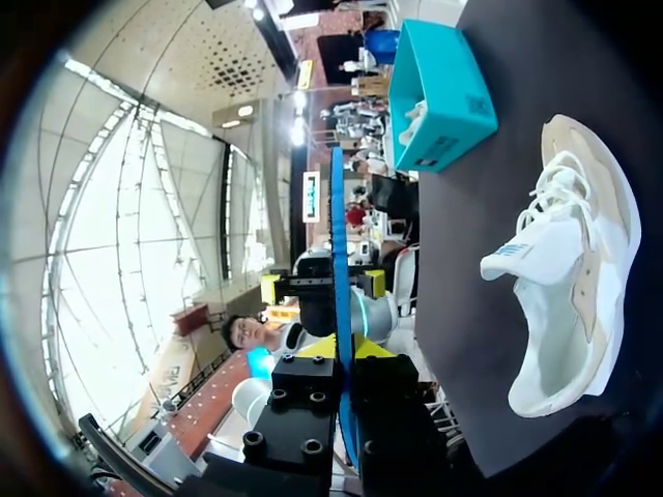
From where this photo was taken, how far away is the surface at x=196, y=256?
4.77 meters, roughly.

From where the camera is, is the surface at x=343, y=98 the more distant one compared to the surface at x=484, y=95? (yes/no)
yes

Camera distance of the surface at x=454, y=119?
It's about 0.28 meters away.

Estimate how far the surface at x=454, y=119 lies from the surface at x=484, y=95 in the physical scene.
roughly 0.10 meters

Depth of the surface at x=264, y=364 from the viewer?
Its depth is about 1.31 meters.

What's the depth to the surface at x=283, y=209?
Estimated at 7.14 meters.

